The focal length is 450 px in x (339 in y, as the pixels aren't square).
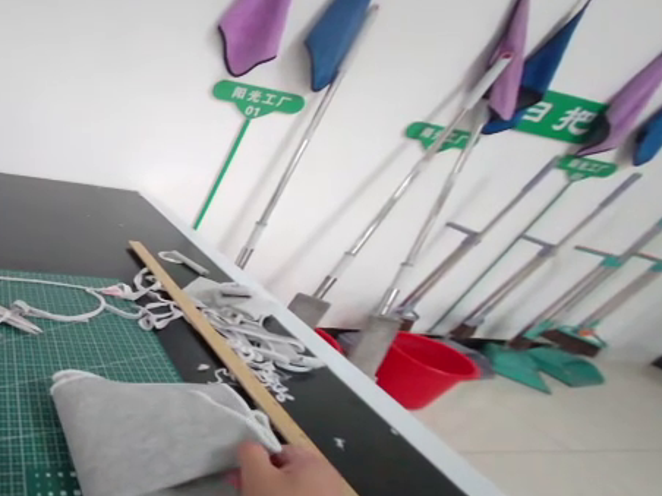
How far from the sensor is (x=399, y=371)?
2.204 metres

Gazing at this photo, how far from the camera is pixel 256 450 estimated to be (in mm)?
376

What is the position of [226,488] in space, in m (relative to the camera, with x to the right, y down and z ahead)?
(-0.076, 0.263, 0.379)

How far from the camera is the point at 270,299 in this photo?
0.847m

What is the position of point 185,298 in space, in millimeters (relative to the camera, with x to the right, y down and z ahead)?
(-210, 108, 721)

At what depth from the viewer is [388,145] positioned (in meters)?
1.949

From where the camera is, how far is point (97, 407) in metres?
0.355

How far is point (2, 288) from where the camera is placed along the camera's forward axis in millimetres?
525

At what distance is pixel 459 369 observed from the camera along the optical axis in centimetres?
221.6

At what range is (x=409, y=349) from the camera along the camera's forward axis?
87.40 inches

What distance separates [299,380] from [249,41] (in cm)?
119.6

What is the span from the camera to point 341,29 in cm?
150.5

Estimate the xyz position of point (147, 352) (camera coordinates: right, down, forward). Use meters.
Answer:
(-0.206, 0.175, 0.536)
